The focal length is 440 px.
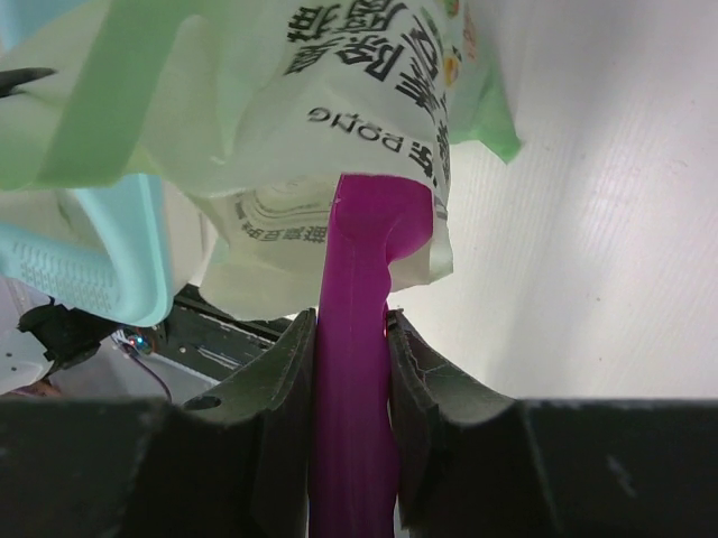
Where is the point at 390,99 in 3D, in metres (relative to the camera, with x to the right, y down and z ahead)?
(0.011, -0.056, 0.143)

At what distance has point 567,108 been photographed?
0.320 metres

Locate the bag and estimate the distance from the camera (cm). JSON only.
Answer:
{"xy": [314, 135], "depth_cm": 12.9}

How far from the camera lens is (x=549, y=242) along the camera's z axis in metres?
0.368

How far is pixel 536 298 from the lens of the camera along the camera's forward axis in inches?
15.55

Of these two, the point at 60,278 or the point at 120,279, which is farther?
the point at 60,278

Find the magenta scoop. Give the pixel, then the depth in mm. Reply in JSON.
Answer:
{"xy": [359, 336], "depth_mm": 121}

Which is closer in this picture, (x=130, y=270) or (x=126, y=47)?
(x=126, y=47)

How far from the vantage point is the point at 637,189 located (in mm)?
324

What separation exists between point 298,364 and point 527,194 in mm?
314

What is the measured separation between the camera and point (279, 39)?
0.162 metres

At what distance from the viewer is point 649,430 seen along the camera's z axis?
33mm

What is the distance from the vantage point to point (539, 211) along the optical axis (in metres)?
0.360

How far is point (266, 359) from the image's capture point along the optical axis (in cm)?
10.0

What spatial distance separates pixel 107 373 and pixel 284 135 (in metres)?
0.843

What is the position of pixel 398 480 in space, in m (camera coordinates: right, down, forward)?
(0.009, 0.050, 0.103)

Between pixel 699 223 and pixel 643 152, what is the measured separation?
67mm

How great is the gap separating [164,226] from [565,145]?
37.4 cm

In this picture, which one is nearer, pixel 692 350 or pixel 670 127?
pixel 670 127
